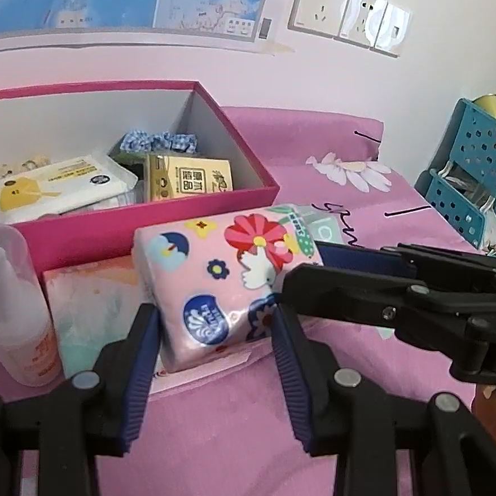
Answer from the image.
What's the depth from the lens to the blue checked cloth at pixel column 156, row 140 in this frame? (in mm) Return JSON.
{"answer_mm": 332}
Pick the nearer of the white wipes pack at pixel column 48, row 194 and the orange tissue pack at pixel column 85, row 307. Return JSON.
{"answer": "orange tissue pack"}
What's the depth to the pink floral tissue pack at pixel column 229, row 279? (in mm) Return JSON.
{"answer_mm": 126}
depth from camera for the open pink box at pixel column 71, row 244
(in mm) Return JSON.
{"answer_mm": 207}
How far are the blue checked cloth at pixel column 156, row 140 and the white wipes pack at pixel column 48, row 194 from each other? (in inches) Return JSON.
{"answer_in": 4.9}
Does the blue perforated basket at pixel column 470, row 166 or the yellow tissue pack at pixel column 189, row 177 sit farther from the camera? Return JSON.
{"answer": "blue perforated basket"}
